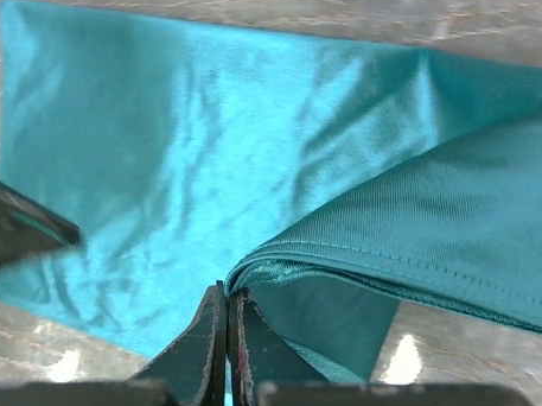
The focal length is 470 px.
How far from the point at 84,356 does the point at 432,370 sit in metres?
0.257

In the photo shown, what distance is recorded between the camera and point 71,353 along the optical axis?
35.7cm

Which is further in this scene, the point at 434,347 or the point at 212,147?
the point at 212,147

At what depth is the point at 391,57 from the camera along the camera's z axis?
0.875ft

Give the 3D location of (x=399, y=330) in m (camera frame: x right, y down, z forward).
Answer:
(0.077, 0.077, 0.282)

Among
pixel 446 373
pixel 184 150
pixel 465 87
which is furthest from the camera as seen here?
pixel 184 150

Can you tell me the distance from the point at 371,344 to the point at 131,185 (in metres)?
0.191

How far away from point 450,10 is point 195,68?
0.150 meters

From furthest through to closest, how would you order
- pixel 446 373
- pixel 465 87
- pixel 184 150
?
1. pixel 184 150
2. pixel 446 373
3. pixel 465 87

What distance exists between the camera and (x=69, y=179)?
33.8cm

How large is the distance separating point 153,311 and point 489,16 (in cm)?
27.5

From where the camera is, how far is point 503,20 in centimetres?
25.0

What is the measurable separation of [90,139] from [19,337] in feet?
0.610

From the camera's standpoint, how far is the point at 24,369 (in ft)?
1.227

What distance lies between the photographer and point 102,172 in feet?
1.079

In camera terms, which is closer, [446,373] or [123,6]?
[446,373]

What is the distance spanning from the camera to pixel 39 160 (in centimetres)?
34.4

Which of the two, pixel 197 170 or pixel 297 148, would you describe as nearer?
pixel 297 148

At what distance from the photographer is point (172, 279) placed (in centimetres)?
32.2

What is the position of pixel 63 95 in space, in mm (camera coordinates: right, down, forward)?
(-151, -78, 331)

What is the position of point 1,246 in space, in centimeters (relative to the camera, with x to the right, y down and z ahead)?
(-14.3, 2.3, 23.4)

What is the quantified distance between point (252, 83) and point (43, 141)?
0.170m

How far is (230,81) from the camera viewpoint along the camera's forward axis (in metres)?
0.294
